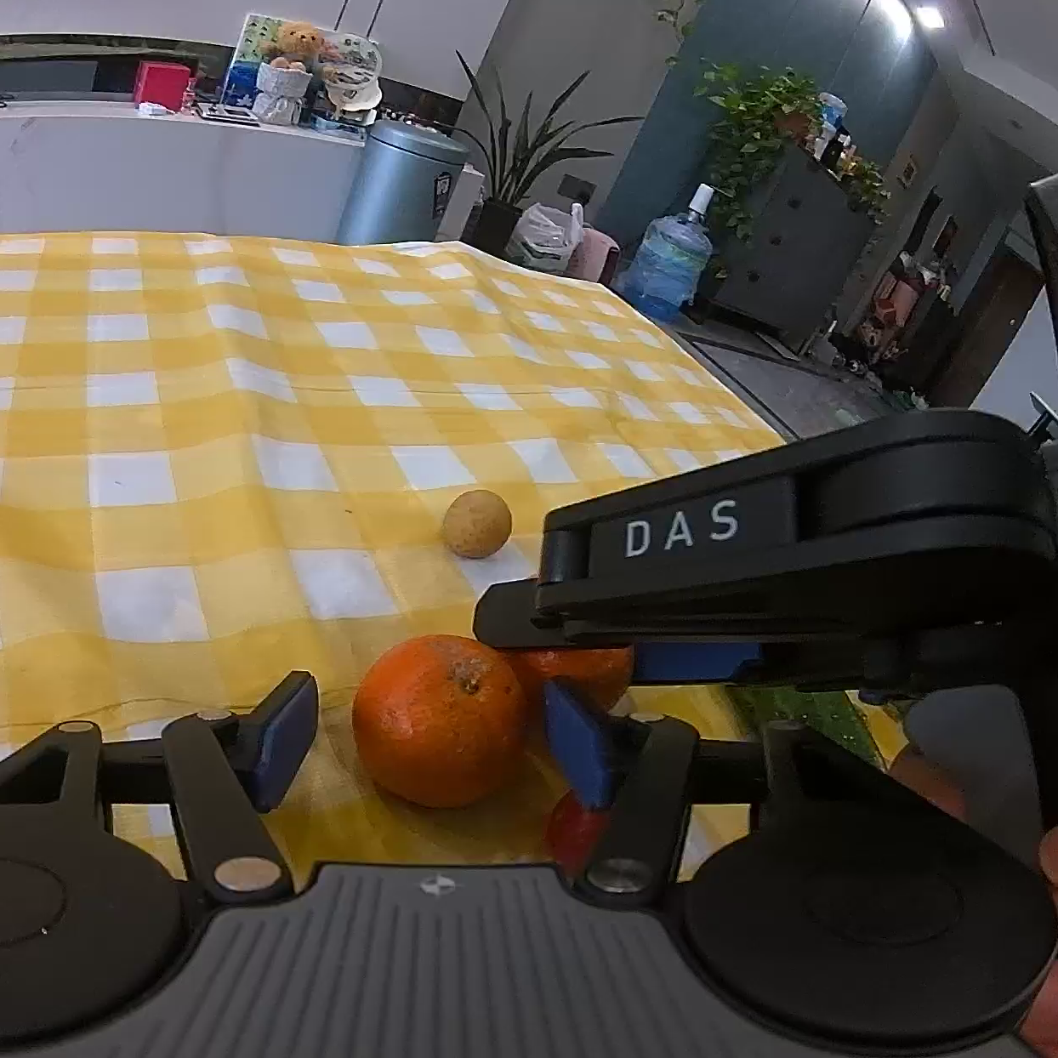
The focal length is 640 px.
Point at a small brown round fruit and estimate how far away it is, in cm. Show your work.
Pixel: (476, 526)
Edges: (441, 524), (512, 524)
Span in the image = 512 - 441 = 71 px
Physical span ≈ 2.6 cm
Distance from the camera = focal length · physical span / span in the image = 640 · 2.6 / 71 = 23.4 cm
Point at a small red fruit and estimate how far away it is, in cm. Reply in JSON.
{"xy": [569, 825], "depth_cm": 14.5}
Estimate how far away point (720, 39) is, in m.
1.682
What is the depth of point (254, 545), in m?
0.195
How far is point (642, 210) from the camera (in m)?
2.231
